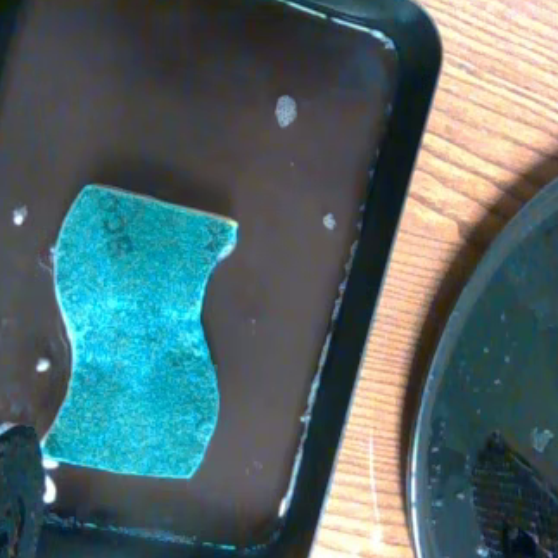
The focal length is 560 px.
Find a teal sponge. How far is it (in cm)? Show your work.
Position in the image: (137, 330)
Opposite edges: (121, 474), (150, 197)
Apparent size = √((150 - 121)² + (474 - 197)²) = 279 px
True size ≈ 12.7 cm
Depth = focal length · true size / apparent size = 560 · 12.7 / 279 = 25.5 cm
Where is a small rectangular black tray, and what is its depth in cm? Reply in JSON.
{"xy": [223, 54], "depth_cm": 26.1}
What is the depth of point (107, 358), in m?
0.252
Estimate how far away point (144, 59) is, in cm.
25.3
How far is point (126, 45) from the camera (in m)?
0.251
